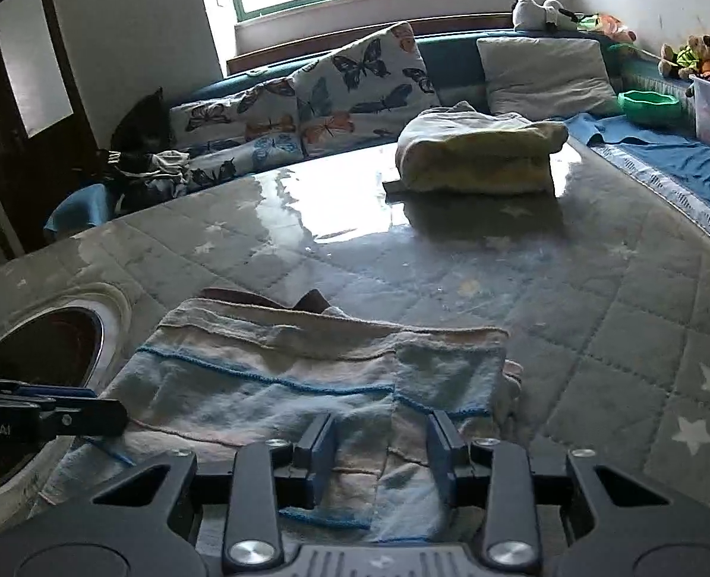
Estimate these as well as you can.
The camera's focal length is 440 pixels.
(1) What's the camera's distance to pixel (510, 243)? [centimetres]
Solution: 30.5 centimetres, roughly.
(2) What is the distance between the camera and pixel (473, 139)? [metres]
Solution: I'd say 0.360 metres.
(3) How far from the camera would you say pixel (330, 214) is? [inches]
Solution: Around 15.9 inches.
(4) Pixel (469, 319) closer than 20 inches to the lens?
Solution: Yes.
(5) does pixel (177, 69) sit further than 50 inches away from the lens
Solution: Yes.
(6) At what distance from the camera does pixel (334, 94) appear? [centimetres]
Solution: 171.0 centimetres or so.
